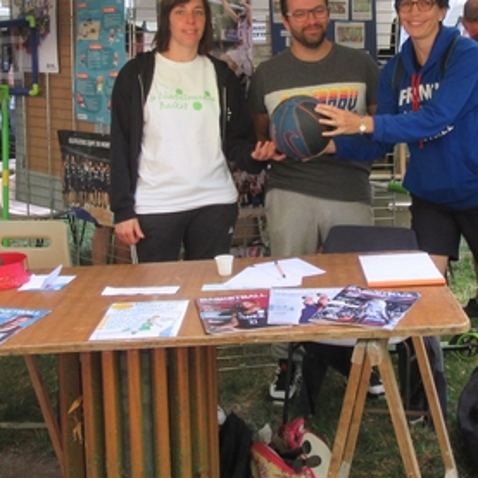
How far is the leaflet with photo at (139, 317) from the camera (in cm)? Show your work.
Opposite edges: (89, 339), (188, 302)
Physical span ≈ 29.4 cm
Span in the image = √((188 − 89)² + (339 − 302)²) = 106 px
Focal length ≈ 890 px
Depth = focal length × physical span ÷ span in the image = 890 × 29.4 ÷ 106 = 246.8 cm
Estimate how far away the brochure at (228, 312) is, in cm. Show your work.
Opposite edges: (199, 316), (268, 307)
Physical span ≈ 19.6 cm
Span in the image = √((268 − 199)² + (316 − 307)²) = 70 px
Depth = focal length × physical span ÷ span in the image = 890 × 19.6 ÷ 70 = 249.2 cm
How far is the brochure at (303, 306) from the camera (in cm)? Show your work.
Opposite edges: (269, 291), (341, 291)
Physical span ≈ 20.5 cm
Span in the image = 341 − 269 = 72 px
Depth = focal length × physical span ÷ span in the image = 890 × 20.5 ÷ 72 = 253.4 cm
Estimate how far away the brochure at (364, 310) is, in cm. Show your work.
Opposite edges: (310, 320), (419, 293)
Physical span ≈ 31.4 cm
Span in the image = √((419 − 310)² + (320 − 293)²) = 112 px
Depth = focal length × physical span ÷ span in the image = 890 × 31.4 ÷ 112 = 249.5 cm
